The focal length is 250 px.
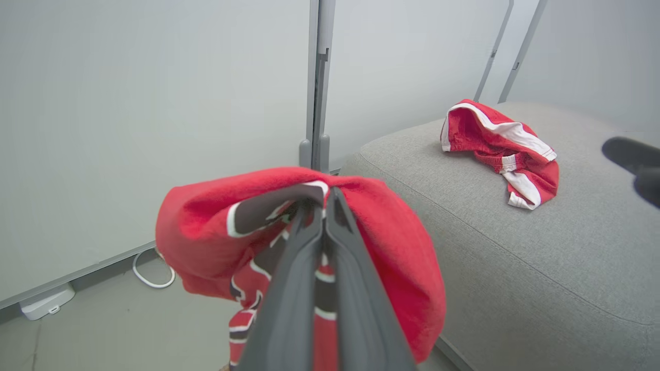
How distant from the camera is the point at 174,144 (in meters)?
0.549

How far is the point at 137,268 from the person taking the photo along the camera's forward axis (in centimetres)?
63.5

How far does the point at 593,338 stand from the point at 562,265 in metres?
0.084

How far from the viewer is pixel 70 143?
43.1cm

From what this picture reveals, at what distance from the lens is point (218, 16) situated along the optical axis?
19.14 inches

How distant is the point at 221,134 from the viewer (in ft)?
1.995

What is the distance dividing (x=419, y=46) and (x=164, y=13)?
0.796 m

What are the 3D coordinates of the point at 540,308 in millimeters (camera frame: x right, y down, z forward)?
(260, 163, 301)

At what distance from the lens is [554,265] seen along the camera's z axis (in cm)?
30.9

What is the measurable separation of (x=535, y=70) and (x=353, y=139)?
3.018 feet

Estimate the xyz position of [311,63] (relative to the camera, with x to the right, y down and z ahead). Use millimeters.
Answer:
(-51, -308, 673)

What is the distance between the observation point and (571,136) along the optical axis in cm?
60.6

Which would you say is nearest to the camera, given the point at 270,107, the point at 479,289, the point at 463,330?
the point at 479,289

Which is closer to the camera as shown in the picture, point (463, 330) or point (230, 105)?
point (463, 330)

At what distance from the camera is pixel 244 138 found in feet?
2.139

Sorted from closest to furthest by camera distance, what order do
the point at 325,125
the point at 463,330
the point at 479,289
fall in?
the point at 479,289, the point at 463,330, the point at 325,125

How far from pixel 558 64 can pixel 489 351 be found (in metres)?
1.233

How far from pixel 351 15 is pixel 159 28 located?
0.465 m

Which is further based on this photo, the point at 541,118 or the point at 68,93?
the point at 541,118

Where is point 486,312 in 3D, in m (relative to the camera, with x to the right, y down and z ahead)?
(0.221, 0.191, 0.351)

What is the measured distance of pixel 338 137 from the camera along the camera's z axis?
0.881 meters

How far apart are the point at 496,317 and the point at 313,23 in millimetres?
697

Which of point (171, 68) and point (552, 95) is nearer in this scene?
point (171, 68)
